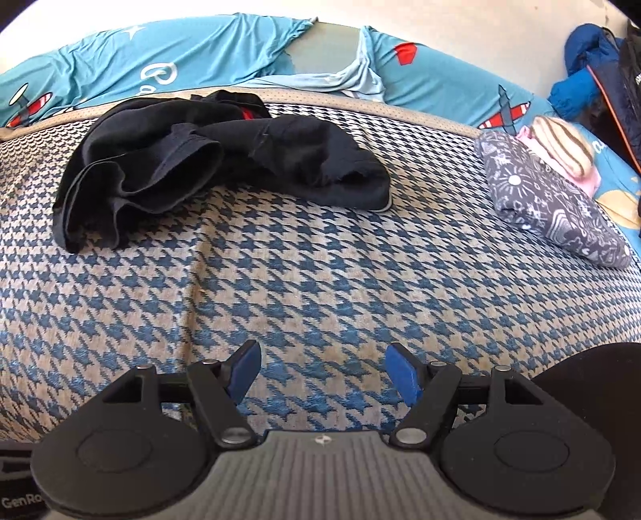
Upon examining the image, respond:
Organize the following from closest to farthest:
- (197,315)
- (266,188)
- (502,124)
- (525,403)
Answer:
1. (525,403)
2. (197,315)
3. (266,188)
4. (502,124)

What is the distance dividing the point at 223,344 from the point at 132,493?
0.486 feet

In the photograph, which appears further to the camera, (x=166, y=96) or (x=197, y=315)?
(x=166, y=96)

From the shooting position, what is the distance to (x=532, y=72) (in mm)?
527

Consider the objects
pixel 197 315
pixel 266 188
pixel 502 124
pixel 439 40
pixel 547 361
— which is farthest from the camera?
pixel 502 124

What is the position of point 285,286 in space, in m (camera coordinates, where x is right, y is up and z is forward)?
(-0.027, -0.006, 0.220)

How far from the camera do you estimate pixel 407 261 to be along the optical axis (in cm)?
26.0

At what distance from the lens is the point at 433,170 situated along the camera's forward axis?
0.390 metres

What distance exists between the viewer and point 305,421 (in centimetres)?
16.5

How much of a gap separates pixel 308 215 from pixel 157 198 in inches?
5.54

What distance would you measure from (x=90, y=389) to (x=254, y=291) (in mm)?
139

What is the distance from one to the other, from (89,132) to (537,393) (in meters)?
0.394

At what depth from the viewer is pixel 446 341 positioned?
208 mm

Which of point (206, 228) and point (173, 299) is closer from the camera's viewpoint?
point (173, 299)

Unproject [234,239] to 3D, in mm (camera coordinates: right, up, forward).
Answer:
(-74, 32, 245)

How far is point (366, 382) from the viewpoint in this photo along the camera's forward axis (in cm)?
18.3

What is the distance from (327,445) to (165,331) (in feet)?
0.529

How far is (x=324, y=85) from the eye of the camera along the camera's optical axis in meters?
0.457

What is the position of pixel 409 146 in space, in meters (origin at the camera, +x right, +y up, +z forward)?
(0.136, 0.205, 0.421)

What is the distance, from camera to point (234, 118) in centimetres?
28.4

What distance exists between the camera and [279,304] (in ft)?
0.682

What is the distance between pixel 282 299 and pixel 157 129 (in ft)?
0.682

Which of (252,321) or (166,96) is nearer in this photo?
(252,321)
